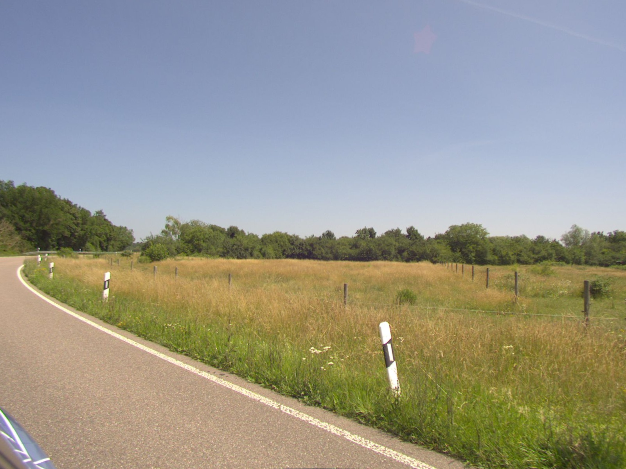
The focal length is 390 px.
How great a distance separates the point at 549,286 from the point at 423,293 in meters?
8.75

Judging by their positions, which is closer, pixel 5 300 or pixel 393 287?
pixel 5 300

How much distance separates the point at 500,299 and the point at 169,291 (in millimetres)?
13521

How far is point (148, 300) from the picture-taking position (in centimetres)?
1307

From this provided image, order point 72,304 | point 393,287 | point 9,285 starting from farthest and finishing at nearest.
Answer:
point 393,287
point 9,285
point 72,304

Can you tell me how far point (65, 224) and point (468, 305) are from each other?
3128 inches

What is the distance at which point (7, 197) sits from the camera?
69.2 m

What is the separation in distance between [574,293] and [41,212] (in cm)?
8015

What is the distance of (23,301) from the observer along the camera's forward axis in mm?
11606

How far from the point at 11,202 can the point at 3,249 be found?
1338cm

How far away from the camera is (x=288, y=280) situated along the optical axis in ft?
107

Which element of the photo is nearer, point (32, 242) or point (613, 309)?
point (613, 309)

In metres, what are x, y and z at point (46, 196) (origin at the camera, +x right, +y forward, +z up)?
(-48.24, 71.73, 6.74)

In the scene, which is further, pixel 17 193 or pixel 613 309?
pixel 17 193

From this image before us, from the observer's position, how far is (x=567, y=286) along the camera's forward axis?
87.8 ft

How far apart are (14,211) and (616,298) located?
83.3 m

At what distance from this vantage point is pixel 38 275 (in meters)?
18.4

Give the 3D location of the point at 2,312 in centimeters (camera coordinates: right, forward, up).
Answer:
(-721, 922, -177)

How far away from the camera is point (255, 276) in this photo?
31934mm

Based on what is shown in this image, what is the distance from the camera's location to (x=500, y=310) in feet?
52.6

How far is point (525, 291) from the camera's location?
2570 cm

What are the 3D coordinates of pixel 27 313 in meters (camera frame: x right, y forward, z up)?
(-6.77, 9.38, -1.82)

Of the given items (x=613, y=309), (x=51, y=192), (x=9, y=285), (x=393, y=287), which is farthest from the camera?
(x=51, y=192)
